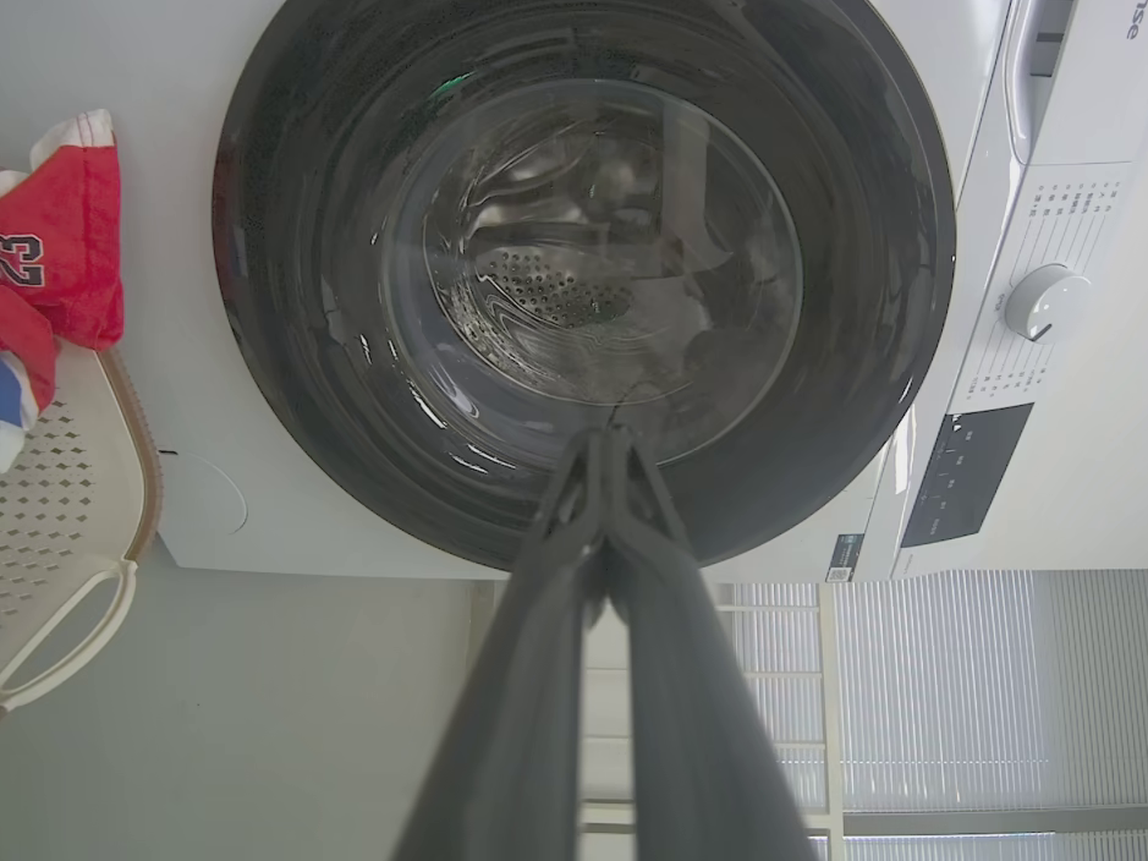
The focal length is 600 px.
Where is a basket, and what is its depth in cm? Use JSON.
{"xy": [38, 532], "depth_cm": 42.7}
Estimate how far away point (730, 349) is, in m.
0.470
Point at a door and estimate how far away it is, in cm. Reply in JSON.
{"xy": [587, 262], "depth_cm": 46.8}
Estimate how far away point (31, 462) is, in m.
0.432
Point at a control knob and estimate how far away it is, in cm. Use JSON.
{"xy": [1043, 301], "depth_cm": 43.6}
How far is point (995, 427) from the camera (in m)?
0.519
